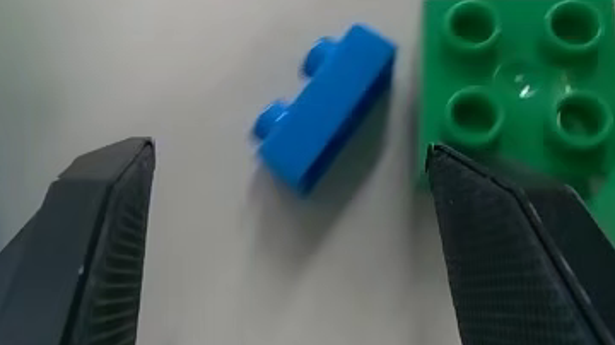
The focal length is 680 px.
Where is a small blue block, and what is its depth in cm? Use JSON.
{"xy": [325, 105], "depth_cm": 11.8}
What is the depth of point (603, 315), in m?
0.061
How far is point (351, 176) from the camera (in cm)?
12.6
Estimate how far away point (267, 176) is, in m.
0.130
